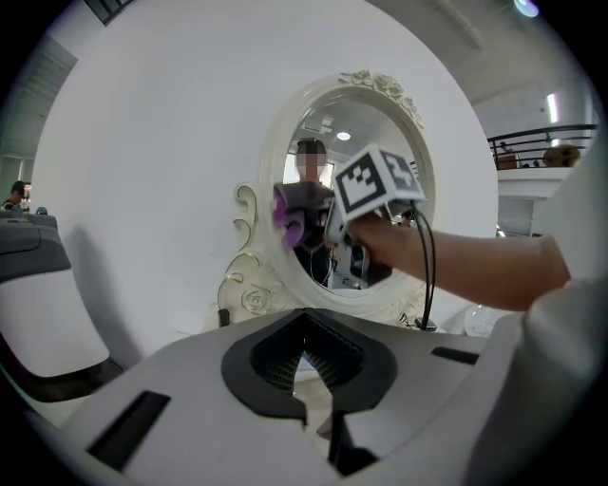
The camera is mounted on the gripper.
the depth at the point at (406, 284)?
Answer:
0.379 m
the depth at the cloth at (299, 204)?
Answer:
0.244 m
the depth at the point at (255, 133)?
Answer:
0.230 m
the depth at the point at (364, 228)?
Answer:
0.182 m
